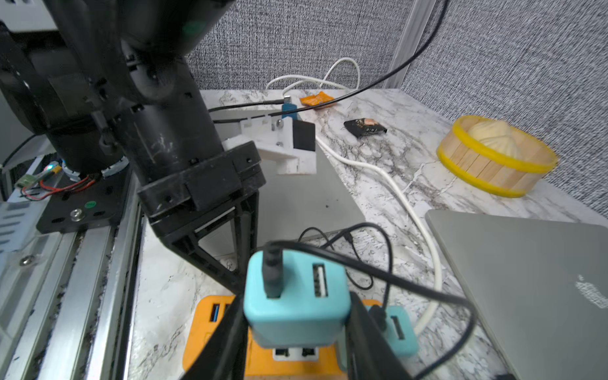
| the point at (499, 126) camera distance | 416 millimeters |
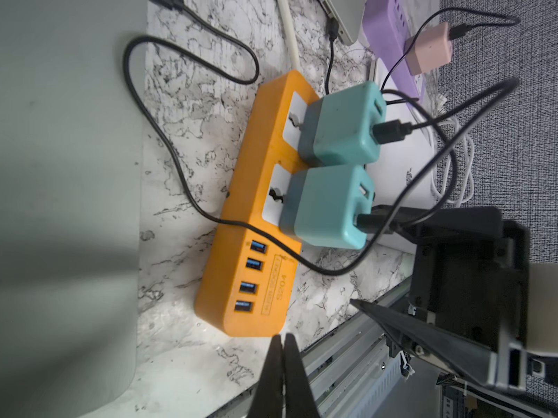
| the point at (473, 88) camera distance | 600 millimeters |
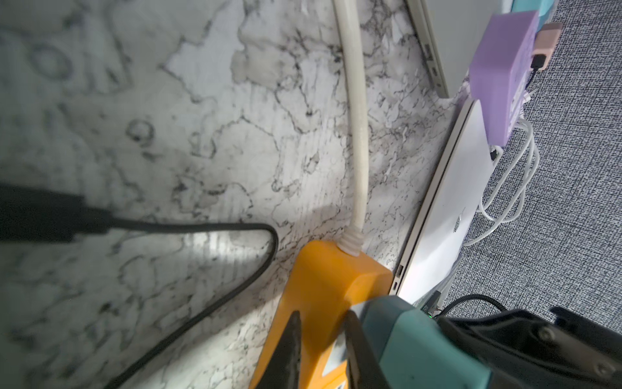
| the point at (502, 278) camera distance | 559 millimeters |
